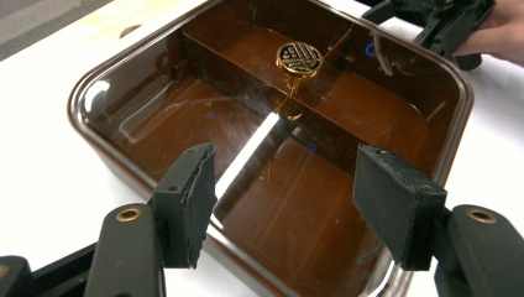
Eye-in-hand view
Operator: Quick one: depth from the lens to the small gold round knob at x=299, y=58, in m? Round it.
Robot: 0.19 meters
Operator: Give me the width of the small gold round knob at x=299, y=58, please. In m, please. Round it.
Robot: 0.03 meters
